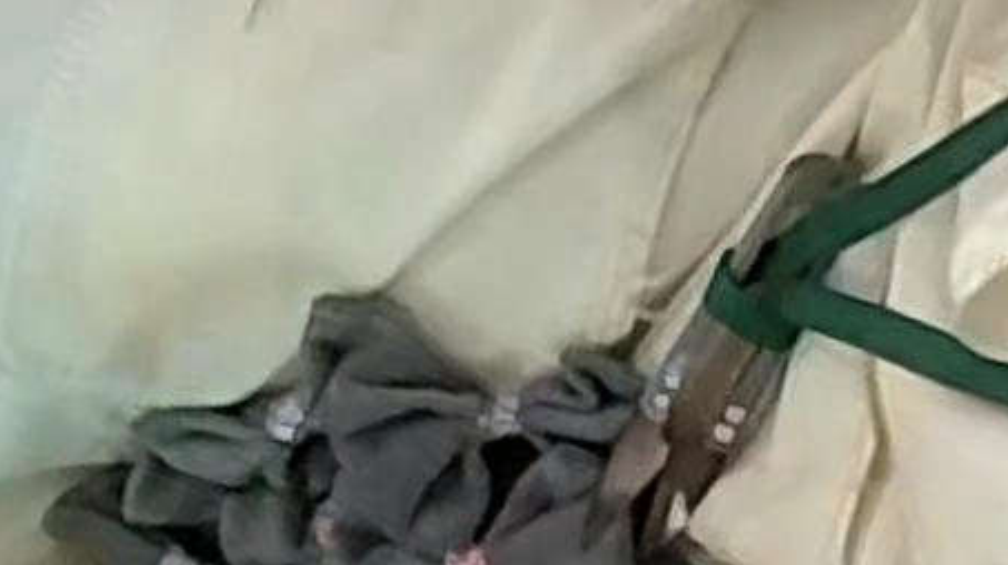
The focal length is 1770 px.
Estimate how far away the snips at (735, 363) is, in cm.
39.6
